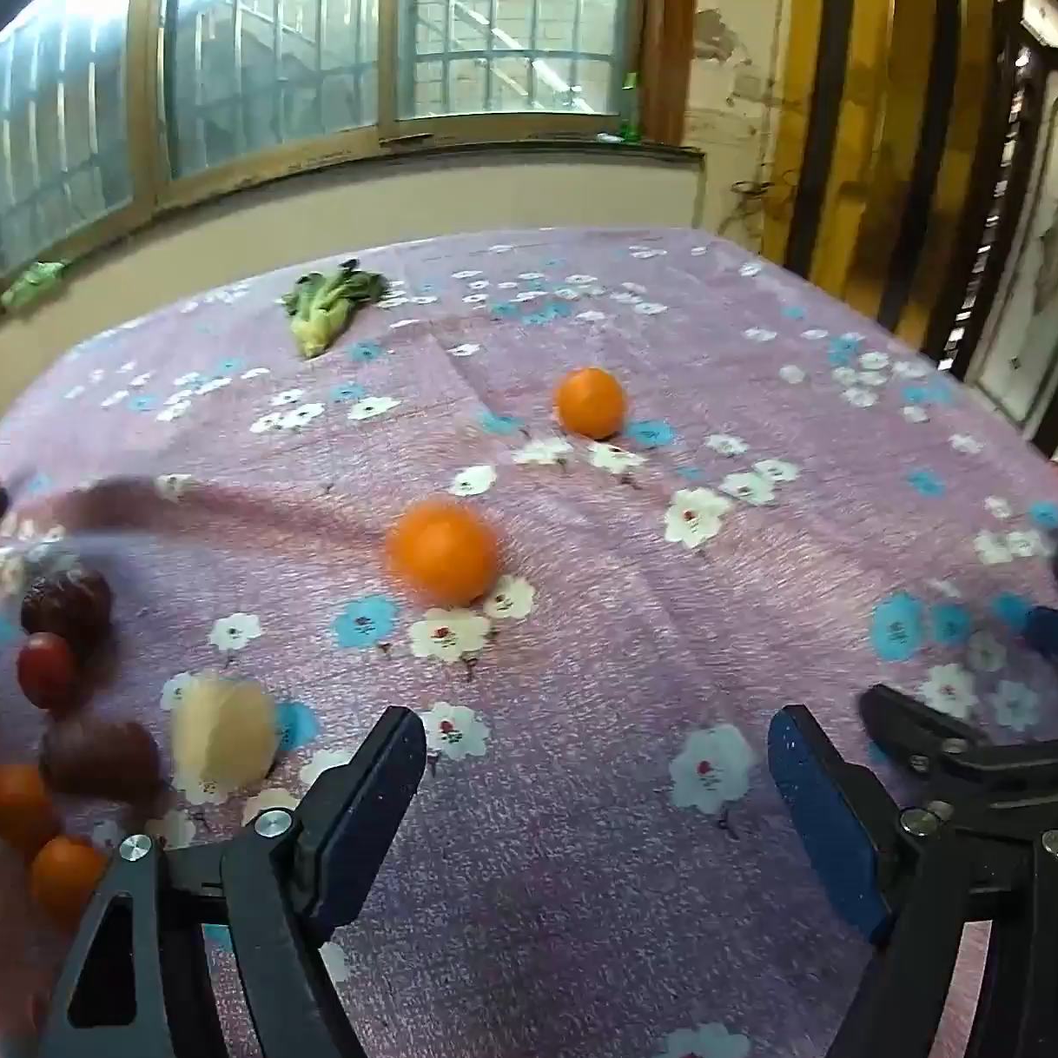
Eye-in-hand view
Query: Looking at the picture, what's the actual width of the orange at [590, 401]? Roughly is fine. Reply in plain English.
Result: It's about 3 cm across.
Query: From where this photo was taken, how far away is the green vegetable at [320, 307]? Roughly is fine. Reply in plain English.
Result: 32 cm from the camera.
